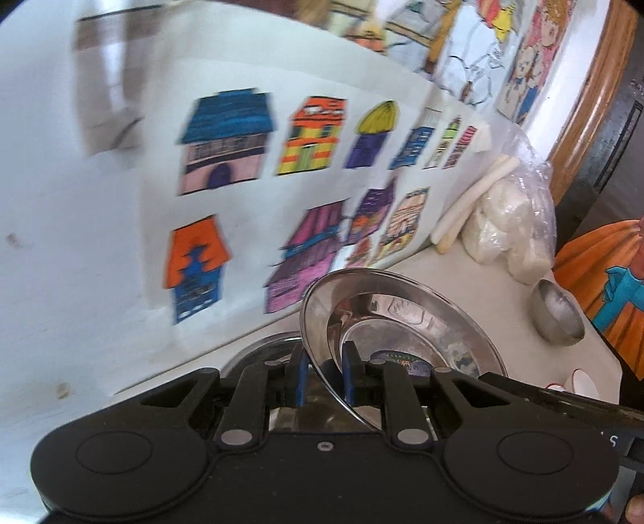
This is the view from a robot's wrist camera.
Report the depth value at the surface at [168, 281]. A rough figure will do.
~154 mm.
Report the depth value at the surface at [541, 202]. A rough figure will do.
~386 mm.
Report the depth value at the surface at [427, 181]. A rough figure will do.
~307 mm.
Report the depth value at the surface at [448, 425]. A rough figure will do.
~71 mm.
Report the depth value at the surface at [168, 242]. A rough figure will do.
~137 mm.
Report the depth value at the surface at [381, 204]. A rough figure will do.
~265 mm.
Estimate depth: the surface at [507, 489]. A rough figure will do.
~37 mm.
